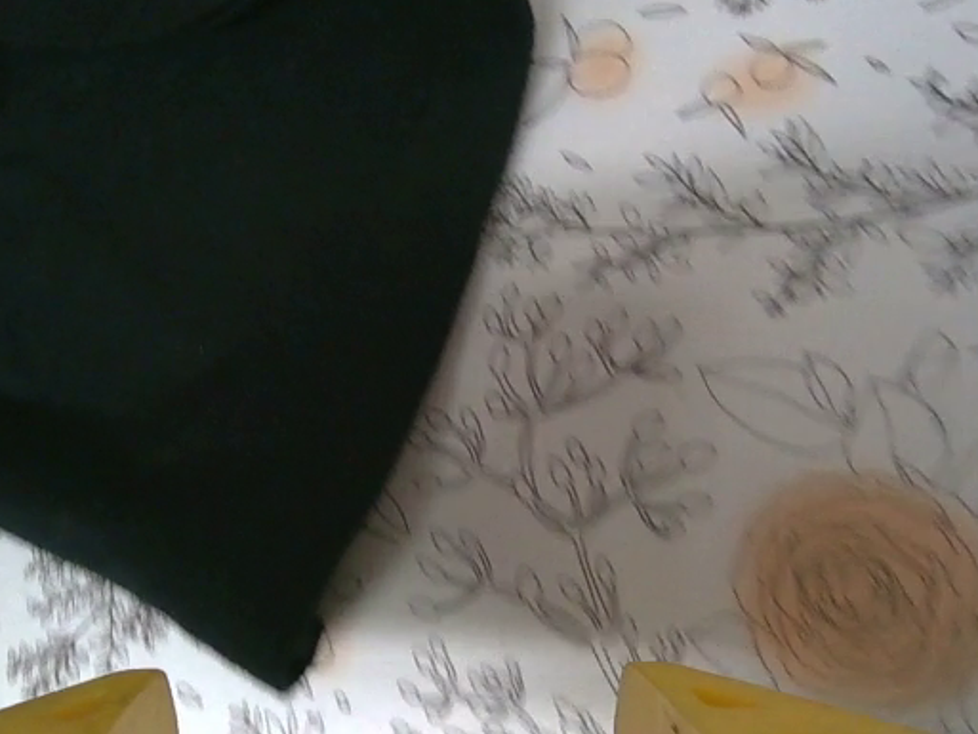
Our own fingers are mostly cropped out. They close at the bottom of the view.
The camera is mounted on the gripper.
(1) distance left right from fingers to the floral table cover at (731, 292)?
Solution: right by 2.4 inches
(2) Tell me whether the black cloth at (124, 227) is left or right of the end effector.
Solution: left
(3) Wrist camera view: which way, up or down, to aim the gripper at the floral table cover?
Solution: up
